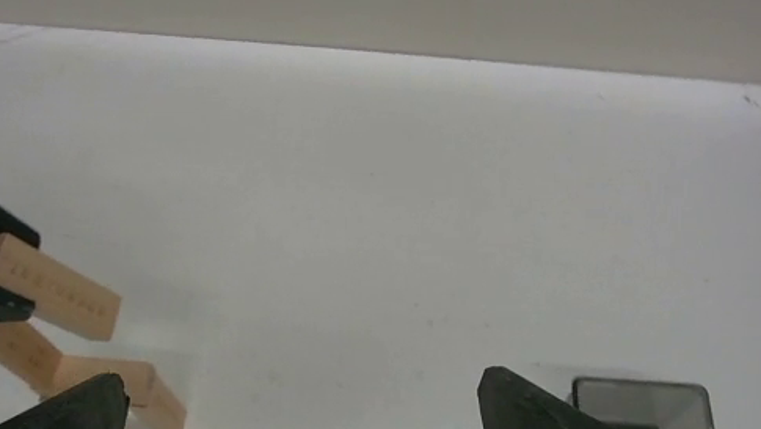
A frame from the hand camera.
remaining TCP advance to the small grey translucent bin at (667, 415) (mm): 121
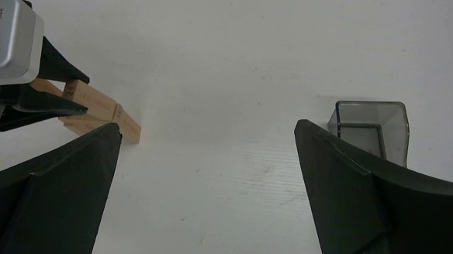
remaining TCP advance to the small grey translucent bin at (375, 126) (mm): 143
